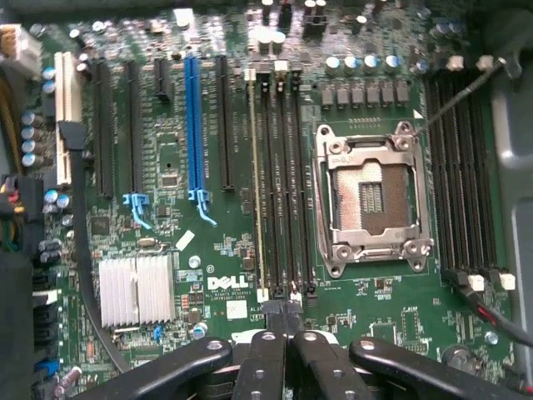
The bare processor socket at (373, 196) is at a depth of 8.8 inches.
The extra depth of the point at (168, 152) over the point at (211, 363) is 5.2 inches.
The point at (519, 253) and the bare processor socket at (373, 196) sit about 4.1 inches from each other.
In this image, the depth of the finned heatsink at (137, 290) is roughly 8.2 inches.
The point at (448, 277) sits 8.4 inches from the camera.
